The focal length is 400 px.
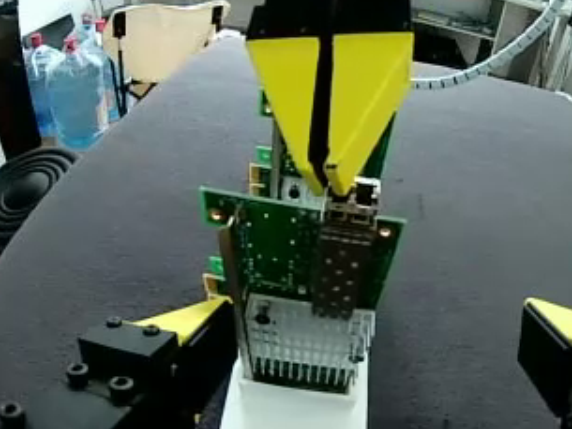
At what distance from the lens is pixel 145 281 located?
27.5 centimetres

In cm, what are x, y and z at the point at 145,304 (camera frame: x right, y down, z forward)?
(-10.1, 6.4, 26.2)

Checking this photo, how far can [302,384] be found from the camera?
18.3 centimetres

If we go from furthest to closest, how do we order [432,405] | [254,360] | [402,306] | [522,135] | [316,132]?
[522,135]
[402,306]
[432,405]
[254,360]
[316,132]

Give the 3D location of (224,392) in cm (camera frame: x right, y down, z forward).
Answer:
(-4.1, 10.6, 21.8)

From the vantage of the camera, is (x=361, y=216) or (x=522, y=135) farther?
(x=522, y=135)

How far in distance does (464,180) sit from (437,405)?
0.252 metres

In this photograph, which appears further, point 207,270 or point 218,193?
point 207,270

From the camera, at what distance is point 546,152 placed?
433 millimetres

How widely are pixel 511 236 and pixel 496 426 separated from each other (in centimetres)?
18.8

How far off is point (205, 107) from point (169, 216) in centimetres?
19.4

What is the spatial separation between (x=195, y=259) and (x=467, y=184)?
10.94 inches

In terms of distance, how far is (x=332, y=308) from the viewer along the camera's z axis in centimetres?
13.2

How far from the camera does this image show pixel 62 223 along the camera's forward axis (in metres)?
0.309

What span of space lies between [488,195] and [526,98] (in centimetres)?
34.0

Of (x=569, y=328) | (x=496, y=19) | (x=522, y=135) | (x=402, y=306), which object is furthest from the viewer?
(x=496, y=19)

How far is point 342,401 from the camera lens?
0.691 feet

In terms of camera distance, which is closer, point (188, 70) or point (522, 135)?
point (522, 135)

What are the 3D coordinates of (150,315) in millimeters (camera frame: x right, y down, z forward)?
(-95, 70, 255)

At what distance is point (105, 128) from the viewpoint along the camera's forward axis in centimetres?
173.9

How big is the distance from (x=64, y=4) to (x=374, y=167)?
2.523m

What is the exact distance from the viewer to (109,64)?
160.5 centimetres

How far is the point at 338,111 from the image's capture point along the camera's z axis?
0.103 meters
